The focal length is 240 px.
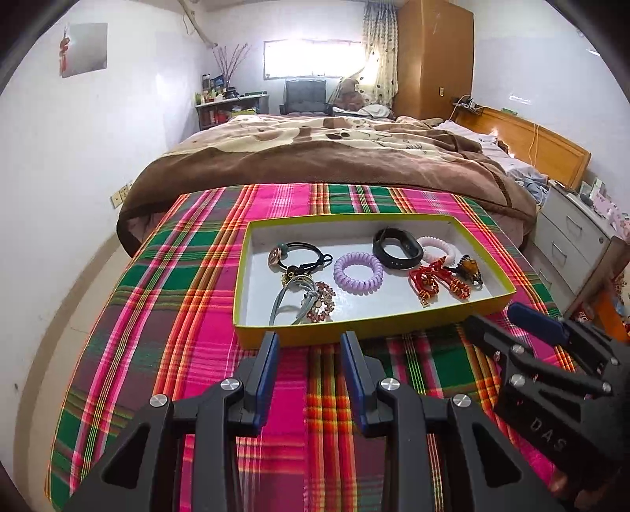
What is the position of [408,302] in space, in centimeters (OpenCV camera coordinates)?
(9.5, 2.6, 22.4)

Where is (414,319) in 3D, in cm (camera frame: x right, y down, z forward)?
(8.3, 3.6, 18.2)

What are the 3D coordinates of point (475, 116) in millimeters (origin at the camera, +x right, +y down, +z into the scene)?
(1399, -1358, 1370)

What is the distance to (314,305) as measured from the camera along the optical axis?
0.216 meters

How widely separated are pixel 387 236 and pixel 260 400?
266 millimetres

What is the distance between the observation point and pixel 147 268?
25.6cm

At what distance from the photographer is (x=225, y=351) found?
7.33 inches

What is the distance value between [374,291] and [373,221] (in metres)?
0.101

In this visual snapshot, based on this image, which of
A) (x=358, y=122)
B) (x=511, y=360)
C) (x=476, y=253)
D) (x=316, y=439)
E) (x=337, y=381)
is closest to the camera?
(x=511, y=360)

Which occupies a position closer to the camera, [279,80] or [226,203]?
[226,203]

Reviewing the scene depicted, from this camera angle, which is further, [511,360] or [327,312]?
[327,312]

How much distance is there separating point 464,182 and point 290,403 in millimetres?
924

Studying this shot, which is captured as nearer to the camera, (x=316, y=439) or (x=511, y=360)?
(x=511, y=360)

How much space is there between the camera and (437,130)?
3.708 feet

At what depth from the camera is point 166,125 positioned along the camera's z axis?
151.2cm

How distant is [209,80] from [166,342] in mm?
3023

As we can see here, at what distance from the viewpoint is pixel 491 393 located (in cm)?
14.8

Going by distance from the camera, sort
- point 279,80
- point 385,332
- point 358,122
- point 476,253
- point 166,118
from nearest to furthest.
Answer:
point 385,332 < point 476,253 < point 358,122 < point 166,118 < point 279,80

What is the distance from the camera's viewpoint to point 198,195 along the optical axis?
0.407 m

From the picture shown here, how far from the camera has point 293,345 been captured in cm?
18.9

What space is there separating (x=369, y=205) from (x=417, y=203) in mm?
97

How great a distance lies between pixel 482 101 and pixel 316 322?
2351 mm

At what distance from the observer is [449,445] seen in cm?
5.3
